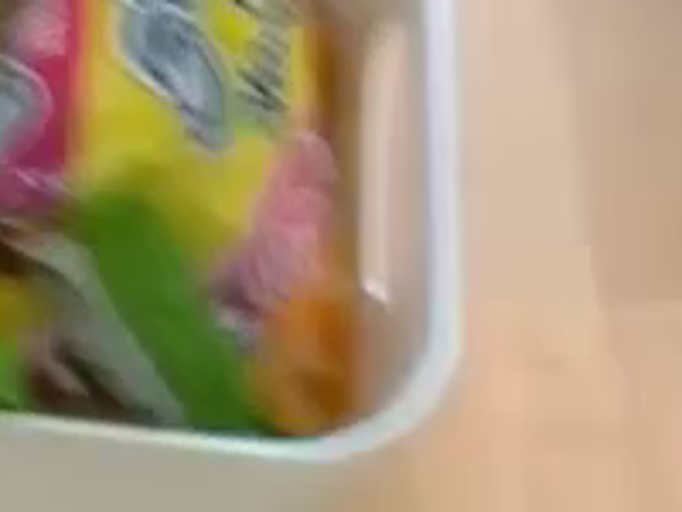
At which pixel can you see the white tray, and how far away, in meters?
[387, 267], 0.194 meters

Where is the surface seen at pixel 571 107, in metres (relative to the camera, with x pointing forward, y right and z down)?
(0.308, 0.055, -0.036)

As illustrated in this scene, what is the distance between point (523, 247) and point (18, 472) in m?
0.152

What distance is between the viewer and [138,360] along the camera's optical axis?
0.513ft

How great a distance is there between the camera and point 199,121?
14.9 cm

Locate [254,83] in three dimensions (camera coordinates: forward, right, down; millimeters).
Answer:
(166, -13, -25)

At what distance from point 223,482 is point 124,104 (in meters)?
0.058

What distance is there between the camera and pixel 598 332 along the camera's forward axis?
0.273 metres

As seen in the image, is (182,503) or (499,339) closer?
(182,503)

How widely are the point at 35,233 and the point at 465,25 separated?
20.0cm

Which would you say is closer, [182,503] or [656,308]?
[182,503]

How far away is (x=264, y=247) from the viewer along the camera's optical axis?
0.528 ft

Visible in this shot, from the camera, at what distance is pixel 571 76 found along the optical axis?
31.3 cm

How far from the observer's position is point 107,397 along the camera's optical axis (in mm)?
164

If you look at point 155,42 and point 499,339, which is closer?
point 155,42

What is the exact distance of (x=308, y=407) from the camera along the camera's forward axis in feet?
0.579

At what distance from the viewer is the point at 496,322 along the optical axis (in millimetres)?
268

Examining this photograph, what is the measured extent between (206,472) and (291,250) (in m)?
0.035
